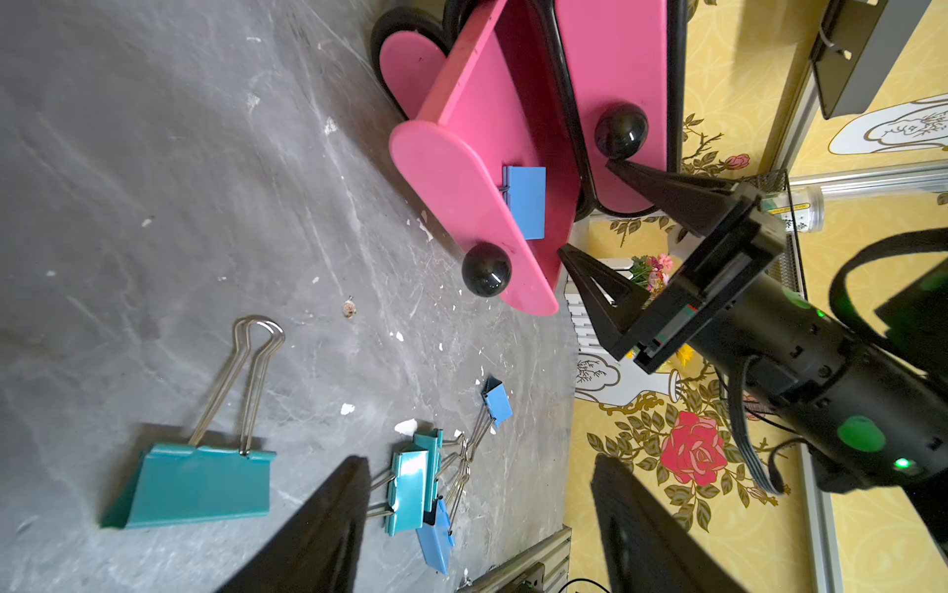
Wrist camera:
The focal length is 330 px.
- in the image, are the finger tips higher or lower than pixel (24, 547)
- Higher
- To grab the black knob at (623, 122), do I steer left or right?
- Right
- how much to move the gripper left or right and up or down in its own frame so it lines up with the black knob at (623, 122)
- Right by 88 mm, up by 82 mm
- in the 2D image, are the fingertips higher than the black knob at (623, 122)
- No
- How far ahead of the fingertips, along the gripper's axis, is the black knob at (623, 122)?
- 154 mm
